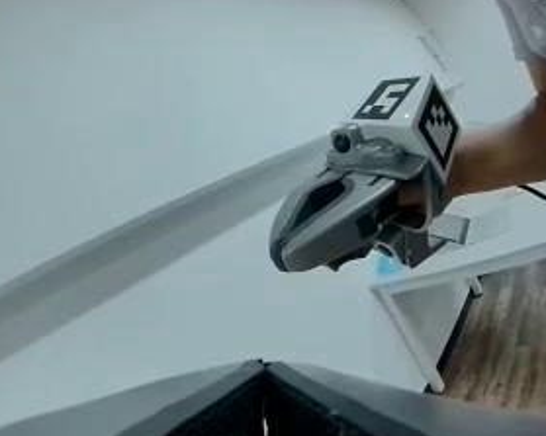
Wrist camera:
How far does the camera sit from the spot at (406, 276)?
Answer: The spot at (406, 276) sits about 1226 mm away.
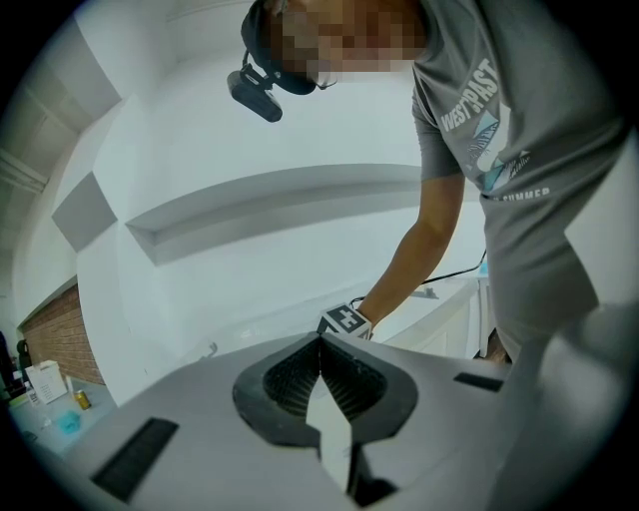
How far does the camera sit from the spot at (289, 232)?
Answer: The spot at (289, 232) sits about 577 mm away.
